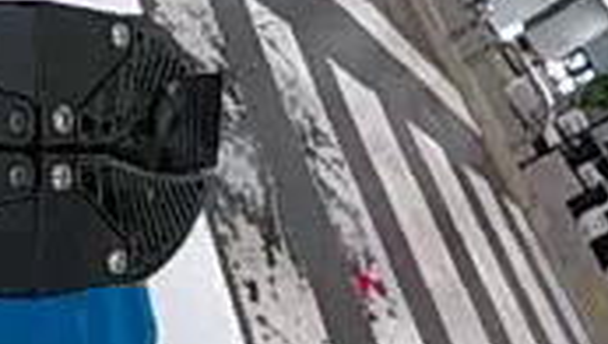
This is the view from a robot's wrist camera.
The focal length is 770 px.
> i need the depth for the point at (493, 75)
[A] 10 feet
[B] 39 feet
[C] 25 feet
[D] 16 feet
C
> How far is the point at (518, 338) from where the picture was taken?
[A] 7 feet
[B] 14 feet
[C] 3 feet
[D] 27 feet
B
> how far between the point at (493, 26) and the point at (518, 338)
[A] 13 feet
[B] 27 feet
[C] 7 feet
A
> Need to know how much deeper the point at (539, 110) is than the point at (448, 342).
[A] 14 feet
[B] 9 feet
[C] 6 feet
A
> If I drew a straight line from the point at (448, 342) to the point at (486, 272), how long would it be?
[A] 4 feet
[B] 2 feet
A
